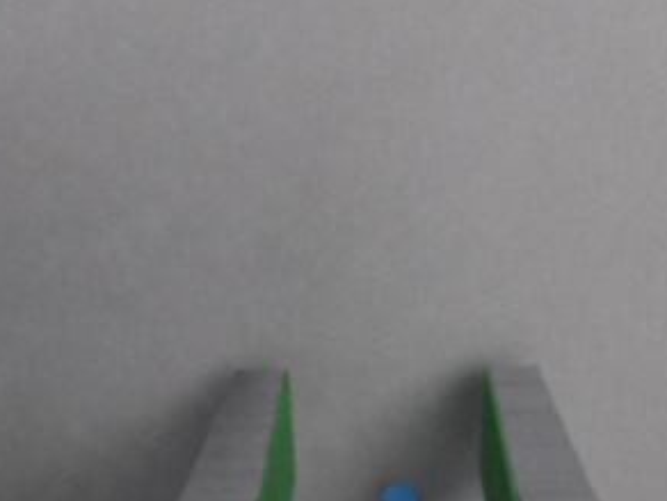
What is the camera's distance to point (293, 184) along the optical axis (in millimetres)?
104

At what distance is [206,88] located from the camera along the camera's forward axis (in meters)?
0.099

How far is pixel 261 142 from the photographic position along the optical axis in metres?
0.102

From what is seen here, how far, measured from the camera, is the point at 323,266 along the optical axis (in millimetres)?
110
